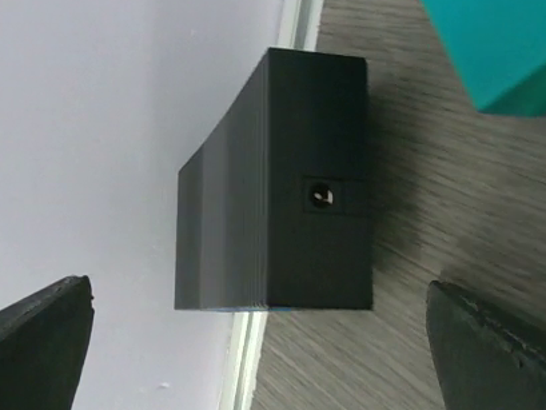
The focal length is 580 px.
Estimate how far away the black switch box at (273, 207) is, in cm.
14.4
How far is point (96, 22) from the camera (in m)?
0.220
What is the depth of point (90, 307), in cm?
14.8
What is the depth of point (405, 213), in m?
0.159
